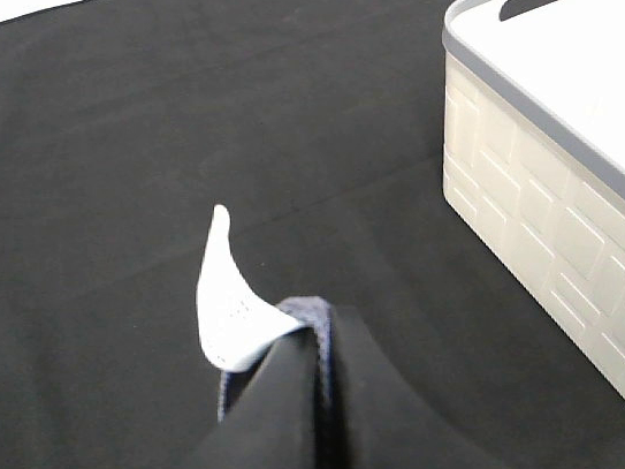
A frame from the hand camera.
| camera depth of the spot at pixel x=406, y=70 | 29.9 in |
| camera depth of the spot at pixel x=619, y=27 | 22.5 in |
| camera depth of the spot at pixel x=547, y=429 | 18.2 in |
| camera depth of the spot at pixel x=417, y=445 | 2.8 in |
